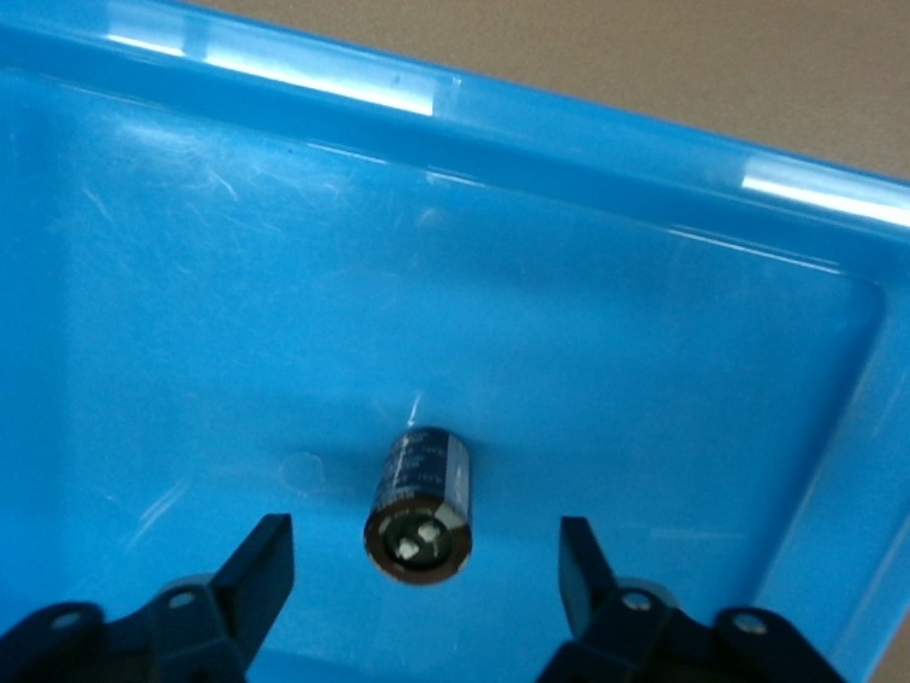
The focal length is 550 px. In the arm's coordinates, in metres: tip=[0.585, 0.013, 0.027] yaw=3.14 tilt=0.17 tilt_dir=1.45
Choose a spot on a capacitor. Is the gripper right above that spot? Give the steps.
Capacitor: at (420, 508)
Where the gripper would land: (425, 556)
Error right in the picture ≈ 0.000 m
Error up in the picture ≈ 0.023 m
Picture right, in the arm's axes = (cos(yaw), sin(yaw)) = (cos(3.14), sin(3.14)) = (-1.000, 0.002)
Picture up, in the arm's axes = (-sin(yaw), cos(yaw)) = (-0.002, -1.000)
Move = error right × picture right + error up × picture up = 0.000 × (-1.000, 0.002) + 0.023 × (-0.002, -1.000) = (0.000, -0.023) m
New position = tip + move = (0.585, 0.013) + (0.000, -0.023) = (0.585, -0.010) m
Length of the move = √(0.000² + (-0.023)²) = 0.023 m
Lined up (within 0.02 m)? 0.023 ≥ 0.02, so no
